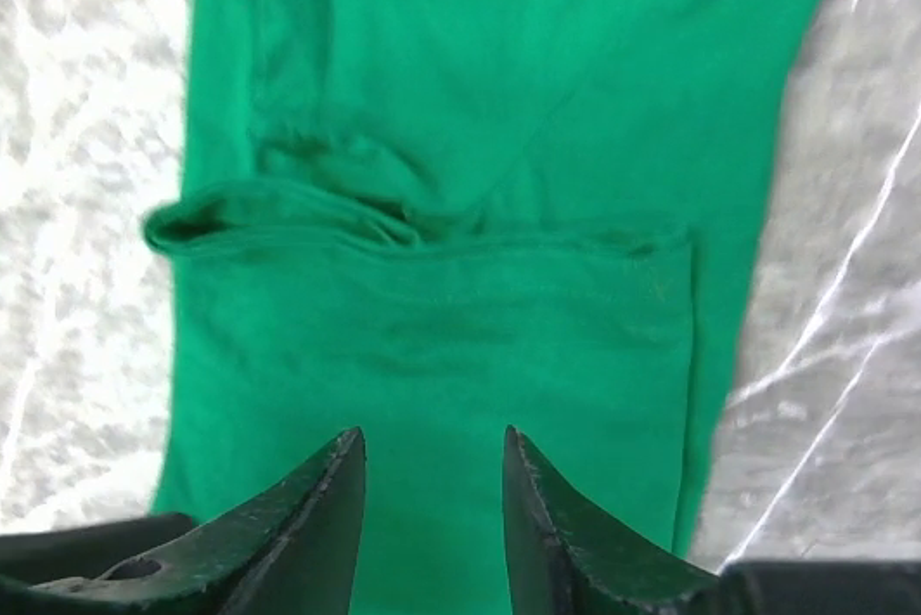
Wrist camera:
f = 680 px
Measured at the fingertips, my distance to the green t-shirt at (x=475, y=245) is 106 mm.
